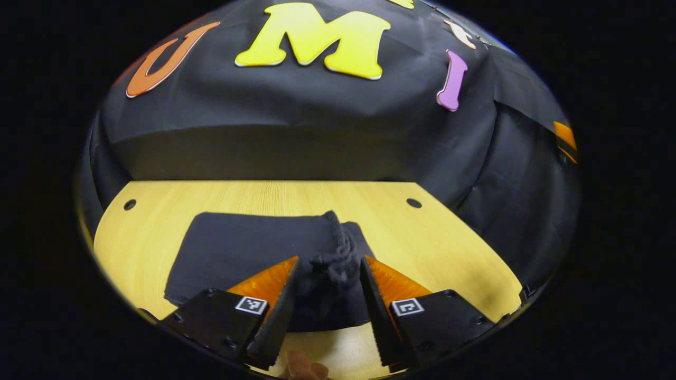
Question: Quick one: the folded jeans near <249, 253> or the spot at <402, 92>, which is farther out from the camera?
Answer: The spot at <402, 92>.

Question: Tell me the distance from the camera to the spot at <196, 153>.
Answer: 30.1 cm.

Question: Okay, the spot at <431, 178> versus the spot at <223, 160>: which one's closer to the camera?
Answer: The spot at <223, 160>.

